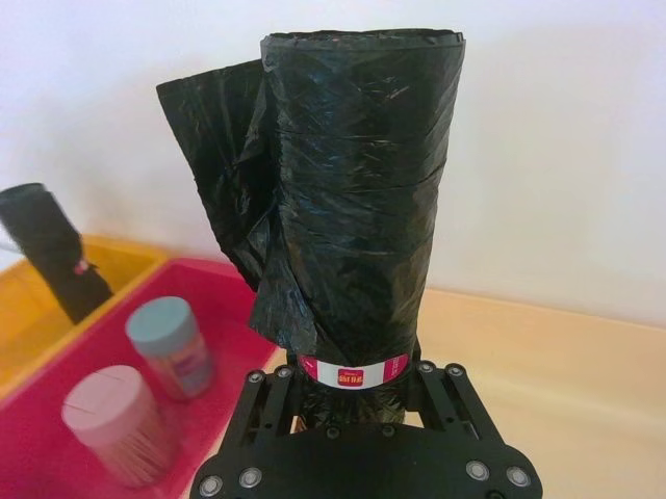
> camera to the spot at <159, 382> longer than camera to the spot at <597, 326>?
yes
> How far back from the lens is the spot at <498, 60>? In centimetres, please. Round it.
about 23 cm
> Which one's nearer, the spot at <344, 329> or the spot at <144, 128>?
the spot at <344, 329>
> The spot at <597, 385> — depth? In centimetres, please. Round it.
about 30 cm
